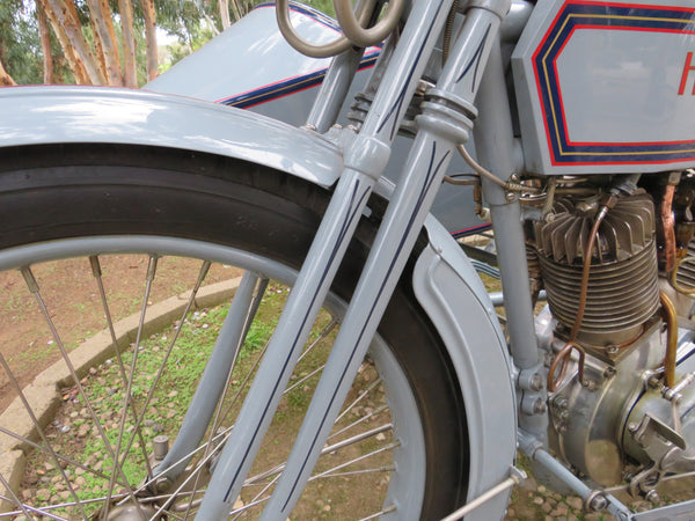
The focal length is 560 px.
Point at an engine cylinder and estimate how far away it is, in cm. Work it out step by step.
Position in the image: (608, 268)
Opposite edges: (591, 199), (613, 344)
Size in pixels = √((613 - 591)² + (344 - 199)²) = 147 px
Actual size ≈ 15.7 cm
Depth = focal length × actual size / size in pixels = 560 × 15.7 / 147 = 59.8 cm
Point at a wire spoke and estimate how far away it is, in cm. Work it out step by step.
Position in the image: (167, 353)
Opposite edges: (125, 455), (206, 261)
Size in pixels = √((206 - 125)² + (455 - 261)²) = 210 px
Actual size ≈ 18.9 cm
Depth = focal length × actual size / size in pixels = 560 × 18.9 / 210 = 50.4 cm
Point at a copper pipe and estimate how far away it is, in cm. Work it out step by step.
Position in the image: (580, 309)
Opposite edges: (553, 390), (611, 196)
Size in pixels = √((611 - 553)² + (390 - 196)²) = 202 px
Actual size ≈ 22.5 cm
Depth = focal length × actual size / size in pixels = 560 × 22.5 / 202 = 62.4 cm
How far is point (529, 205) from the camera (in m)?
0.614
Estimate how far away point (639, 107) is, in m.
0.525
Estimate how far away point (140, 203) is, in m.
0.410
